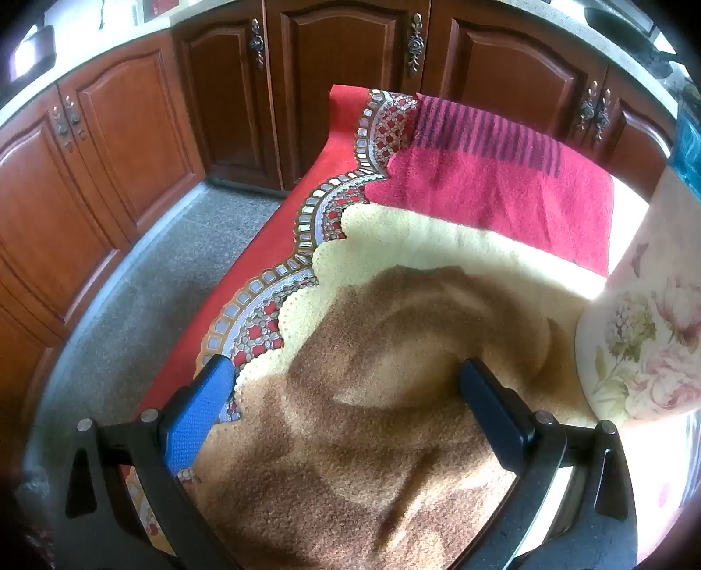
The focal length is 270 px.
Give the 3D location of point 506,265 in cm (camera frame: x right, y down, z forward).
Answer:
(9.8, -1.4, 14.4)

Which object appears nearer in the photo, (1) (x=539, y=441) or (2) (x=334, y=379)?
(1) (x=539, y=441)

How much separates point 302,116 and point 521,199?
0.666 metres

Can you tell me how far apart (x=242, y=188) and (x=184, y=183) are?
0.244 meters

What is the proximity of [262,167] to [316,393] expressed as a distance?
34.95 inches

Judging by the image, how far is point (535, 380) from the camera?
4.05 inches

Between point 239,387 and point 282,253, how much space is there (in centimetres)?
7.8

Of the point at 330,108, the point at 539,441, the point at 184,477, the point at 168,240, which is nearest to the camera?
the point at 539,441

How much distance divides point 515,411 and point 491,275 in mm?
90

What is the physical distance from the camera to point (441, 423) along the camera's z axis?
0.095m

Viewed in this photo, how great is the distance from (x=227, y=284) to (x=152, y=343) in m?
0.722

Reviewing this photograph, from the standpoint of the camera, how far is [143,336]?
641 millimetres

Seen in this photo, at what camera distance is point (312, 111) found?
1.990 feet

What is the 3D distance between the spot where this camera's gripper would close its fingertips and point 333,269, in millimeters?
46

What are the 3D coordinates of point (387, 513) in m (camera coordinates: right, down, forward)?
(0.015, 0.084, 0.074)

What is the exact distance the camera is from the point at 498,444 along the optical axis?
6.8 cm

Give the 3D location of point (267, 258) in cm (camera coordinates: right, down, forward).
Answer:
(-4.5, -1.6, 14.8)

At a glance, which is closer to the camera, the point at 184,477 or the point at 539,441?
the point at 539,441

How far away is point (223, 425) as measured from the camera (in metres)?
0.094

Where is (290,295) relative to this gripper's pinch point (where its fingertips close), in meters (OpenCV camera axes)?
(-0.028, -0.031, 0.002)

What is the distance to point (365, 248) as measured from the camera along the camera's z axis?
0.491 ft

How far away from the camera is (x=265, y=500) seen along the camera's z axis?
0.077m

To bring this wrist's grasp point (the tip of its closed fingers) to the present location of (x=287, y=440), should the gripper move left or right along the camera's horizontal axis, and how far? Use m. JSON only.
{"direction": "left", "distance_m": 0.023}

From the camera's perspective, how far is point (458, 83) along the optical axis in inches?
16.43

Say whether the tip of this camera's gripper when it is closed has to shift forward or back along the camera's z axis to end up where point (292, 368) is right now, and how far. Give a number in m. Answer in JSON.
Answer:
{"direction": "back", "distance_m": 0.020}

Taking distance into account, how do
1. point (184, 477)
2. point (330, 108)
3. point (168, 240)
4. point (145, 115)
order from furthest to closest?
point (168, 240) → point (145, 115) → point (330, 108) → point (184, 477)
